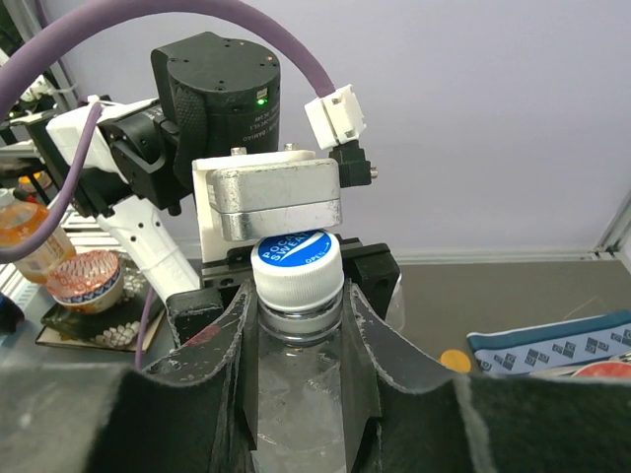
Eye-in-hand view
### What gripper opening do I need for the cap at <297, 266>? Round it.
Approx. 1 inch

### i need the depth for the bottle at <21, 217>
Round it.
Approx. 28 inches

